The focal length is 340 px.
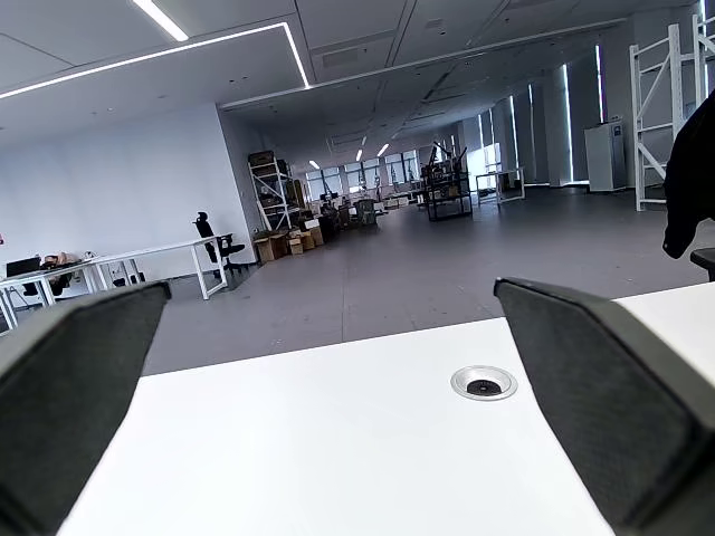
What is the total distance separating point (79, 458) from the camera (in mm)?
66

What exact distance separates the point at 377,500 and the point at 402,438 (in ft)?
0.214

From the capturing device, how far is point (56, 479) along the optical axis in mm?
61

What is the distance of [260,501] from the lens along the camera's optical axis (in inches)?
10.57

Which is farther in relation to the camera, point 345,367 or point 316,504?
point 345,367

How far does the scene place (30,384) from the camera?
5.6 cm

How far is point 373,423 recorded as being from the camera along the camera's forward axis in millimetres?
332

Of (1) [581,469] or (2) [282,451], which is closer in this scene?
(1) [581,469]

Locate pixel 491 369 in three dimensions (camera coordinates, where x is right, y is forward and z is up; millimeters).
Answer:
(154, 385, -98)

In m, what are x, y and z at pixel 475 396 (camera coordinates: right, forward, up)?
(0.120, 0.342, -0.115)

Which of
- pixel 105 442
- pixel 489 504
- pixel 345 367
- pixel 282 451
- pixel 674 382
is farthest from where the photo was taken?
pixel 345 367

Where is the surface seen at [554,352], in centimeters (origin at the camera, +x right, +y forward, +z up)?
(4.2, 7.2, -1.5)

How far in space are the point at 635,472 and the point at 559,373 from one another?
21 millimetres

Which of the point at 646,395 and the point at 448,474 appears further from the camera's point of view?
the point at 448,474

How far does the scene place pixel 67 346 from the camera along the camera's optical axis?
63mm

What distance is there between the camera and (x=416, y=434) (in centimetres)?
30.7

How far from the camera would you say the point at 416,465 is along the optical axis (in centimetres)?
27.4

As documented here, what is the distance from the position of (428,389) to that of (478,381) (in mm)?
55

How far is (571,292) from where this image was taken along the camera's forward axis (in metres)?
0.070

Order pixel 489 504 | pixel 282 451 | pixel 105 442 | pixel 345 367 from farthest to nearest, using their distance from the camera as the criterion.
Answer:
pixel 345 367, pixel 282 451, pixel 489 504, pixel 105 442

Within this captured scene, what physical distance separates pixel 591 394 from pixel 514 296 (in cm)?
3.0

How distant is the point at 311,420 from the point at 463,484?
0.167 m
